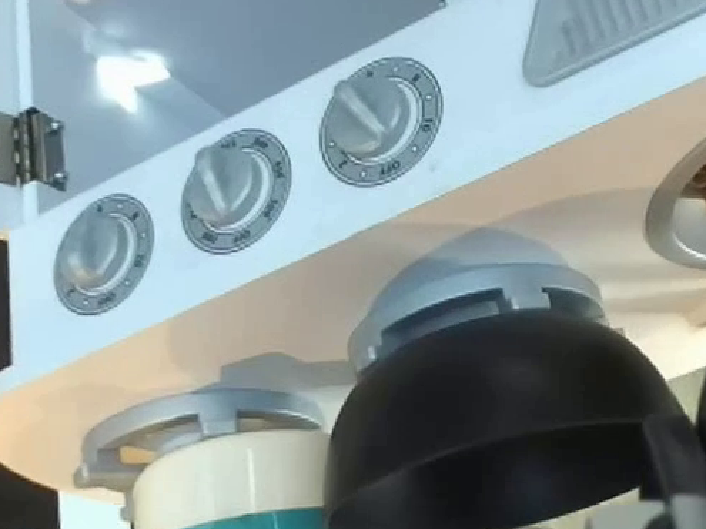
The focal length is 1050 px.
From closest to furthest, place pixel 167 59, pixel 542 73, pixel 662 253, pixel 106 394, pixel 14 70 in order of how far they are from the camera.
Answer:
1. pixel 542 73
2. pixel 662 253
3. pixel 106 394
4. pixel 14 70
5. pixel 167 59

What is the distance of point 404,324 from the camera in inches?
18.79

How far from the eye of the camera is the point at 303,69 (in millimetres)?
676

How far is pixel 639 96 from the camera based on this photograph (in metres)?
0.38

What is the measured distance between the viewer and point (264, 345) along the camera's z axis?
0.50m

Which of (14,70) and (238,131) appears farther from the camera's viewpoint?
(14,70)

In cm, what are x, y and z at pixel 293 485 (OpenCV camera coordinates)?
(-2.8, 10.7, 51.1)

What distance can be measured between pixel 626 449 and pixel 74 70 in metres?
0.38

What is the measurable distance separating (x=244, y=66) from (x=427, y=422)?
1.114ft

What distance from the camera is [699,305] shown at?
535 mm

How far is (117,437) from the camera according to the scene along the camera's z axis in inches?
21.49

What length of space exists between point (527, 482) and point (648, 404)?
0.349 ft

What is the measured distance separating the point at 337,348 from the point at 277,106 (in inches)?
4.66

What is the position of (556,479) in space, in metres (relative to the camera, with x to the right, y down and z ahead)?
(0.100, 0.106, 0.501)

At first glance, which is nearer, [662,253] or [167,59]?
[662,253]

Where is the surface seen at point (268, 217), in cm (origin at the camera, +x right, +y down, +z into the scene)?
(-3.5, -2.0, 46.2)

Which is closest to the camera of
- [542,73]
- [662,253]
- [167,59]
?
[542,73]

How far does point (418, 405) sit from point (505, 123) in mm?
117

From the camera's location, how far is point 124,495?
578 millimetres

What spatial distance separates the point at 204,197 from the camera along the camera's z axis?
0.48 m

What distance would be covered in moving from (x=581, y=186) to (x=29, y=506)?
391.0cm

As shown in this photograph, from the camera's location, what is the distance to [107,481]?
56.6cm

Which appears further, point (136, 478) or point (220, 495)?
point (136, 478)
